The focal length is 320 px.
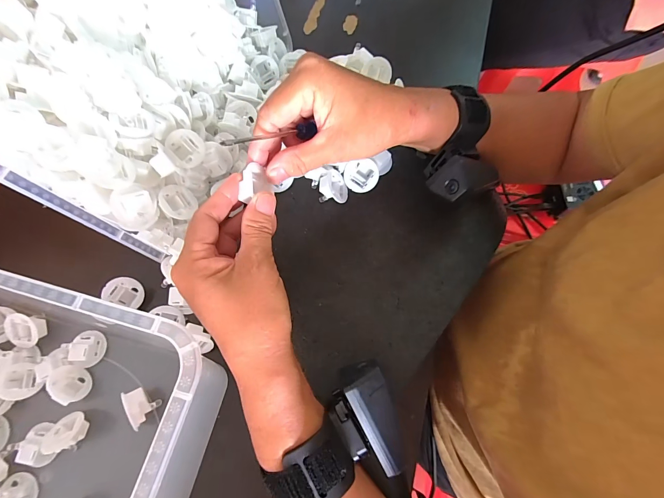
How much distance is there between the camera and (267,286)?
0.640 ft

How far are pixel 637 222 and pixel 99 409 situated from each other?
1.498 ft

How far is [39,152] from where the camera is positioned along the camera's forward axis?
0.232 meters

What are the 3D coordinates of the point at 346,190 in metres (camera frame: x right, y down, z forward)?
(0.013, -0.057, 0.317)

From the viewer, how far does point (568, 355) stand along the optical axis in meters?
0.216

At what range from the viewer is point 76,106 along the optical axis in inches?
9.17

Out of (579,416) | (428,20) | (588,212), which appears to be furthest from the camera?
(428,20)

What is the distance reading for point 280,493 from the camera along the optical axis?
0.173 m

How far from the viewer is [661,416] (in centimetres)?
16.3

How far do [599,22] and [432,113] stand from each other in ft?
2.378

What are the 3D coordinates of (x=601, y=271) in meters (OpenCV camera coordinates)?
(0.188, 0.016, 0.231)

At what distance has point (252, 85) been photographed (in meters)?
0.317

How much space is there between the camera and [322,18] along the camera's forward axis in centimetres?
42.3

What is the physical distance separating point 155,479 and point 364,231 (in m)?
0.240

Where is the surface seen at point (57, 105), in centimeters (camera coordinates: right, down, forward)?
(-20.8, -10.8, 23.2)

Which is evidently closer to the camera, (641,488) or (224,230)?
(641,488)

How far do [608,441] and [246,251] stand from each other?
9.12 inches

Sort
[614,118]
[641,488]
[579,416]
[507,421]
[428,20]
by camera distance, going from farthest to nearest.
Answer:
[428,20]
[614,118]
[507,421]
[579,416]
[641,488]

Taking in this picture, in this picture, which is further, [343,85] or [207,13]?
[207,13]

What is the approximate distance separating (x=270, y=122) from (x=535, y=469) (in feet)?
0.923

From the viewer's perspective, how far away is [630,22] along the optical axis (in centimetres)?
67.2

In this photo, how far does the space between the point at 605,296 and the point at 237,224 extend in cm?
26.2

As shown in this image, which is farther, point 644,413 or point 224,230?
point 224,230
